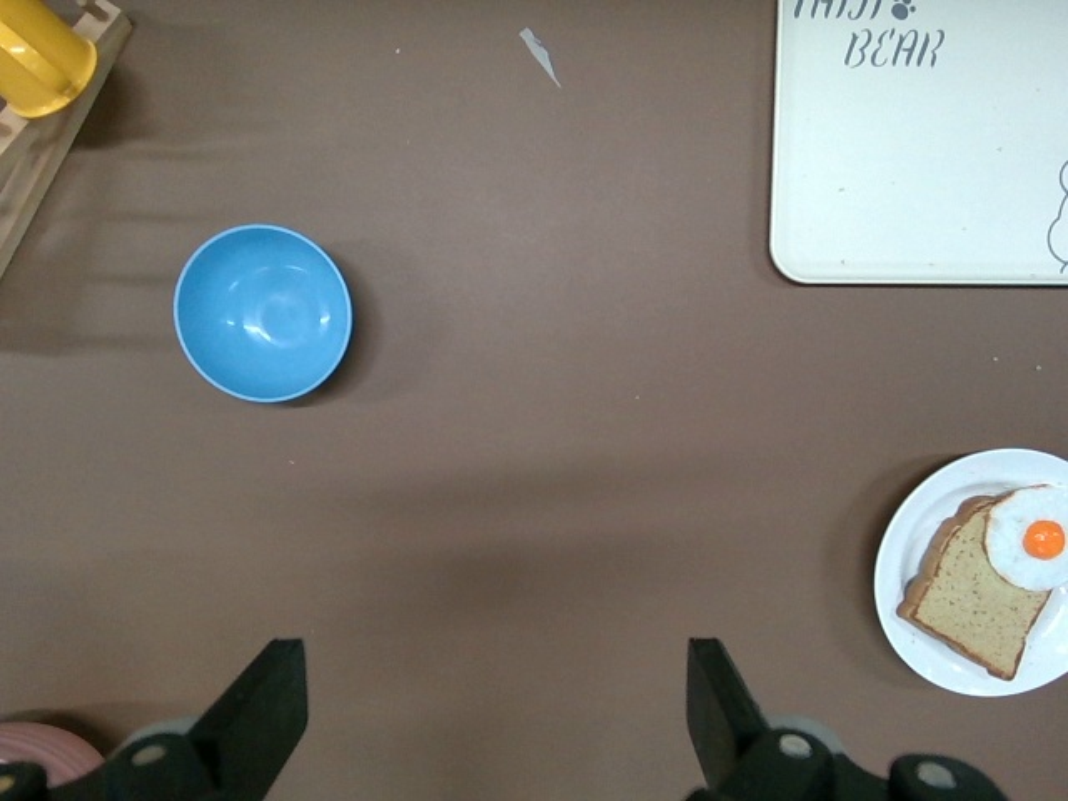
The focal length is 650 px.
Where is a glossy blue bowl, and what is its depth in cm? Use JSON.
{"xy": [261, 299], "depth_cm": 52.5}
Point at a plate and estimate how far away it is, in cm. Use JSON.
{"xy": [992, 471], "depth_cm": 55.1}
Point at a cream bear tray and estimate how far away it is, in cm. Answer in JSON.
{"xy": [921, 167], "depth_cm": 54.4}
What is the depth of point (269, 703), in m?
0.130
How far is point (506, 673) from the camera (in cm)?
57.7
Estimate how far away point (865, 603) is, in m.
0.580
